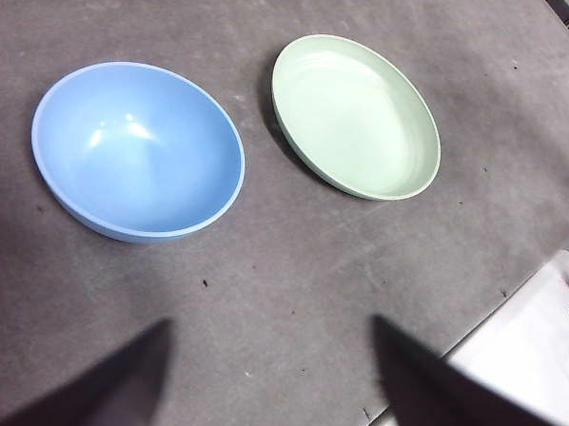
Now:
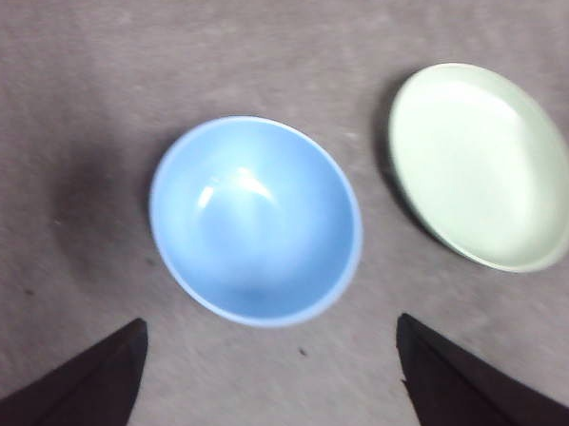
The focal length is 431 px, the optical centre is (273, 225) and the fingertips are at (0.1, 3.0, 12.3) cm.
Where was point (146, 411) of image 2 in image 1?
[42, 344]
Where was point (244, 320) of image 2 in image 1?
[135, 234]
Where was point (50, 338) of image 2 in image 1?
out of view
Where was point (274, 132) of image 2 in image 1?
[157, 78]
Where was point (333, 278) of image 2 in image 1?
[224, 202]
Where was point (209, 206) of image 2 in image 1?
[98, 149]
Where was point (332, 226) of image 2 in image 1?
[220, 161]
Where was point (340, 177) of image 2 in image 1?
[224, 116]
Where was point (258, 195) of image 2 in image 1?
[147, 139]
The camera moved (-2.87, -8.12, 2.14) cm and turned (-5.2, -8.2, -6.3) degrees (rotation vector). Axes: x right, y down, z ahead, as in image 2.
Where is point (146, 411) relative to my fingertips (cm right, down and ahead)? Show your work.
Same point in image 1: (42, 344)
Lens distortion: small
Without the rotation = (42, 344) rotated by (5.2, 8.2, 6.3) degrees = (111, 276)
Disparity in y = 276 - 411 = -135 px
Pixels from centre = 276 - 225 = 51 px
Depth = (focal length · move down - pixels from centre · move ahead) / disparity = (431 · (-8.12) - 51 · 2.14) / (-135) = (-3499.72 - 109.14) / (-135) = -3608.86 / (-135) = 26.7 cm
Right of the camera = (x - centre x) · depth / focal length = (146 - 273) · 26.7 / 431 = -7.9 cm
Down from the camera = (y - centre y) · depth / focal length = (411 - 225) · 26.7 / 431 = 11.5 cm
Offset = (right, down, depth) - fingertips = (-7.9, 11.5, 26.7) - (0.1, 3.0, 12.3) = (-8.0, 8.5, 14.4) cm
Would closing now pinch that exact spot? no
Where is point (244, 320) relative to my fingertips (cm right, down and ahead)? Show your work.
Same point in image 1: (135, 234)
Lens distortion: small
Without the rotation = (135, 234) rotated by (5.2, 8.2, 6.3) degrees = (202, 184)
Disparity in y = 184 - 320 = -136 px
Pixels from centre = 184 - 225 = -41 px
Depth = (focal length · move down - pixels from centre · move ahead) / disparity = (431 · (-8.12) - (-41) · 2.14) / (-136) = (-3499.72 - (-87.74)) / (-136) = -3411.98 / (-136) = 25.1 cm
Right of the camera = (x - centre x) · depth / focal length = (244 - 273) · 25.1 / 431 = -1.7 cm
Down from the camera = (y - centre y) · depth / focal length = (320 - 225) · 25.1 / 431 = 5.5 cm
Offset = (right, down, depth) - fingertips = (-1.7, 5.5, 25.1) - (0.1, 3.0, 12.3) = (-1.8, 2.5, 12.8) cm
Would closing now pinch that exact spot? no
